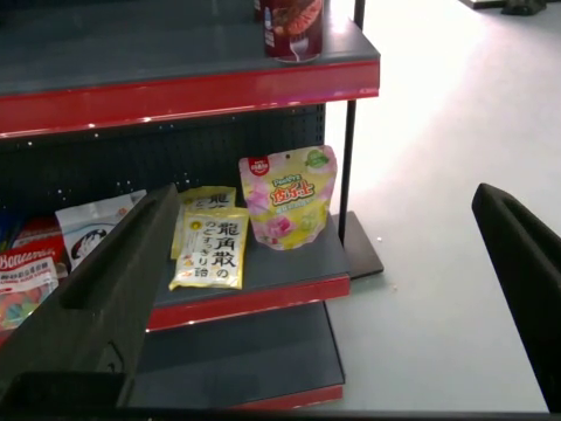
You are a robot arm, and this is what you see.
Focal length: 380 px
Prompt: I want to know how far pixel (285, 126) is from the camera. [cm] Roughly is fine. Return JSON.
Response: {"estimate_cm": 87}

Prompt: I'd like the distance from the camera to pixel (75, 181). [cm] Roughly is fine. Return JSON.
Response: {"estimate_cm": 86}

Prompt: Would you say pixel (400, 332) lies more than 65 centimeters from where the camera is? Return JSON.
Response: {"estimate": true}

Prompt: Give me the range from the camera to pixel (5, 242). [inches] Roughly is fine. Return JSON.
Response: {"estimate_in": 32}

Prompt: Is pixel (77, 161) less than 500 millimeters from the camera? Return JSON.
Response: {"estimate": false}

